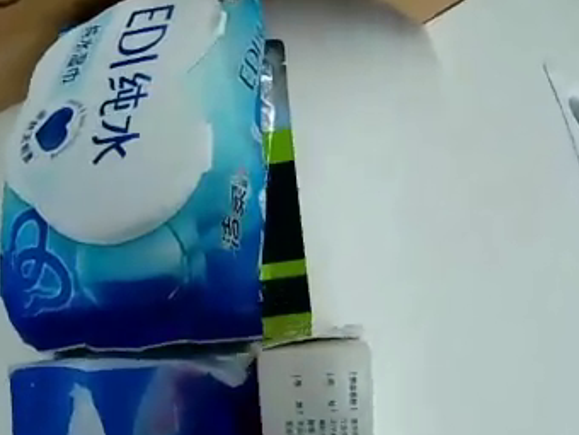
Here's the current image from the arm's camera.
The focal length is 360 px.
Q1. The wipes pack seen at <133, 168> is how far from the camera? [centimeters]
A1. 8.9 cm

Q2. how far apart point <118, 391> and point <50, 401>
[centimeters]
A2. 2.6 cm

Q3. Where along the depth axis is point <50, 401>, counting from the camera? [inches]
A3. 3.1 in

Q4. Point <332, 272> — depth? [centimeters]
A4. 15.1 cm

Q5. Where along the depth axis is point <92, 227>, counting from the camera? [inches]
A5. 3.3 in

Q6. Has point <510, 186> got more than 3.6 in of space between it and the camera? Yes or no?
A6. Yes

